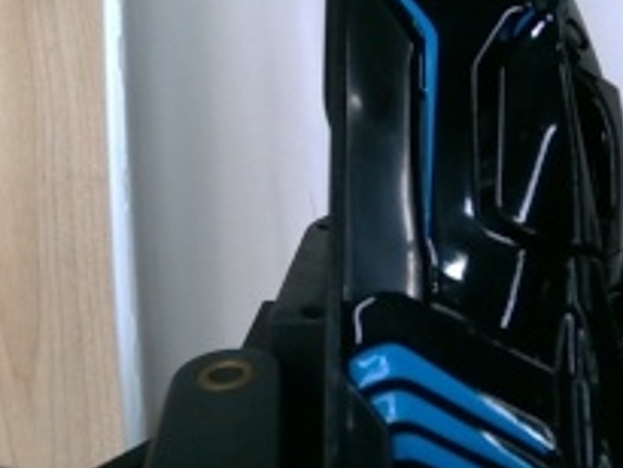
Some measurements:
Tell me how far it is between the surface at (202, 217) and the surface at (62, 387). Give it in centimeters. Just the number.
6.7
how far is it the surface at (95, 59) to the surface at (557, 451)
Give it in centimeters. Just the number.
21.5
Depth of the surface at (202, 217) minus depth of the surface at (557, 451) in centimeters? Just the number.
16.5
